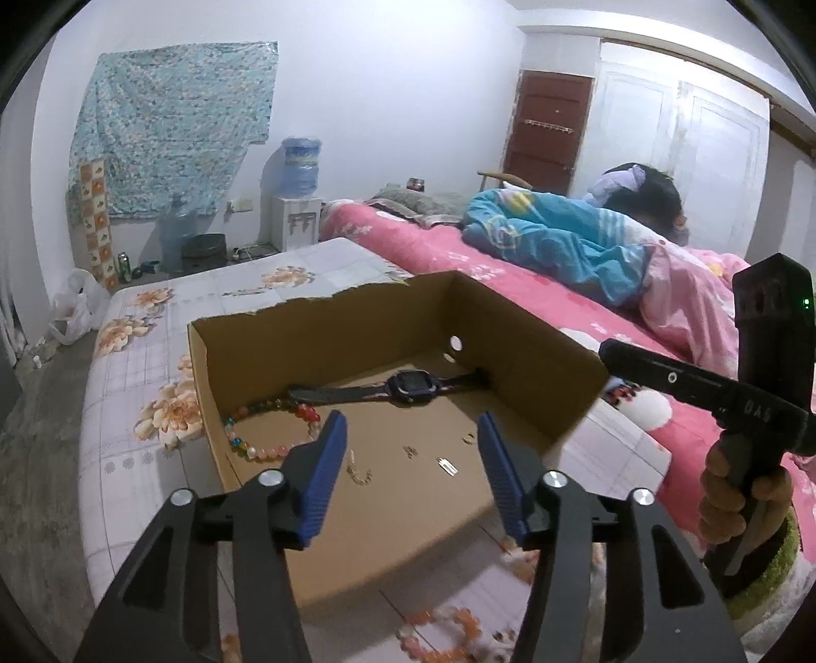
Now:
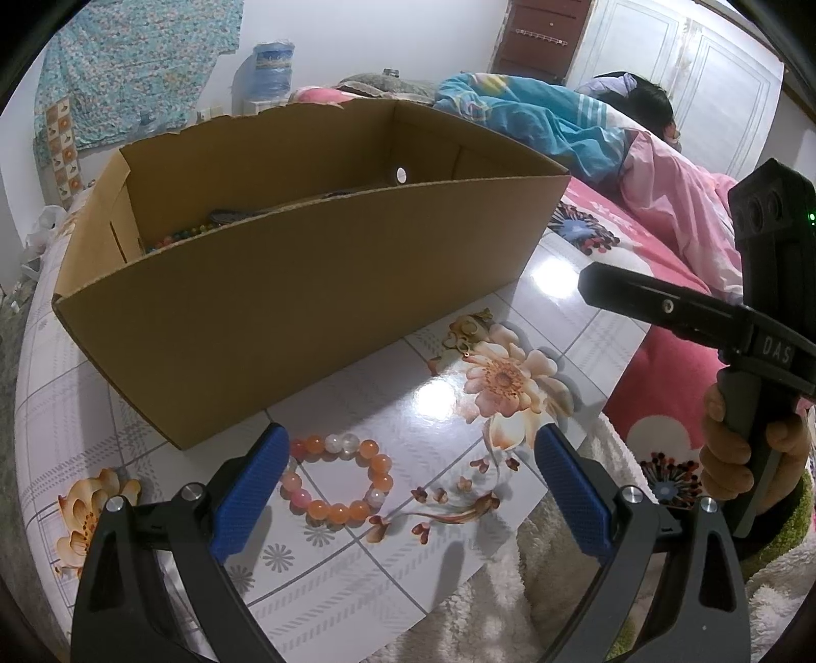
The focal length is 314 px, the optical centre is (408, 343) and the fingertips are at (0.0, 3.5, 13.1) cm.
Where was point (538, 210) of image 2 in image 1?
[585, 395]
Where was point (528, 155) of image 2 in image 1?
[581, 354]
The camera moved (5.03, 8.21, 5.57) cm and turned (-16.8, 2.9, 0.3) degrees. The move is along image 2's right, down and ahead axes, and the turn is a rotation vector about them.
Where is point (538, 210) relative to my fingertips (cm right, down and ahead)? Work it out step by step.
In image 1: (585, 395)
Lens distortion: too large to triangulate
Estimated depth: about 19.6 cm
Right of the camera: about 9.3 cm
Down from the camera: about -9.5 cm
Offset = (right, down, depth) - fingertips = (9.3, -9.5, 19.6) - (0.0, 3.5, 13.1) = (9.3, -13.0, 6.5) cm
Between the fingers? no
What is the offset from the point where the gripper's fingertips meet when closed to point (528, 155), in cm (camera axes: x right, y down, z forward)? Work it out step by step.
In image 1: (581, 354)
Lens distortion: too large to triangulate
Estimated depth: about 21.1 cm
Right of the camera: about 9.9 cm
Down from the camera: about -15.5 cm
Offset = (right, down, depth) - fingertips = (9.9, -15.5, 21.1) - (0.0, 3.5, 13.1) = (9.9, -19.0, 8.0) cm
Between the fingers? no
